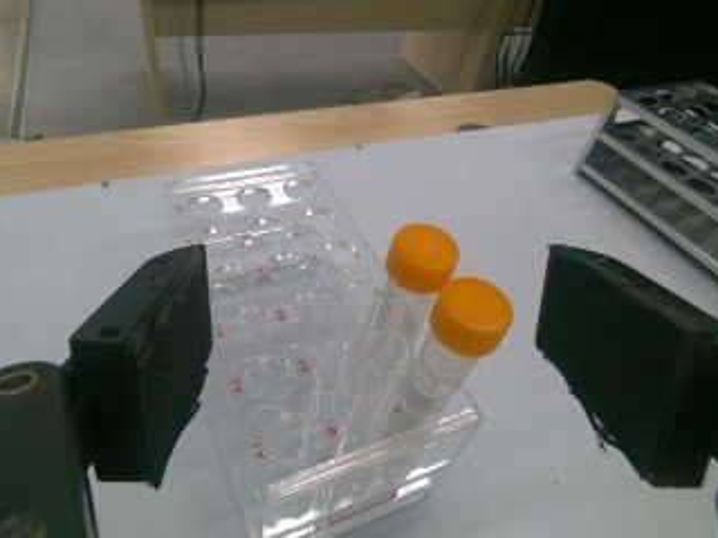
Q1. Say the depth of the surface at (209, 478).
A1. 20.6 cm.

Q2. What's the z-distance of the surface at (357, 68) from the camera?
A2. 214.0 cm.

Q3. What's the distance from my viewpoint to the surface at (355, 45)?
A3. 230.7 cm.

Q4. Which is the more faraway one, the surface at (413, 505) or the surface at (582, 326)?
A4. The surface at (413, 505).

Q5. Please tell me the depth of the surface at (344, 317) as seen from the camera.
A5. 19.3 cm.

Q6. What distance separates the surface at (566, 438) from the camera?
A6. 24.9 cm.

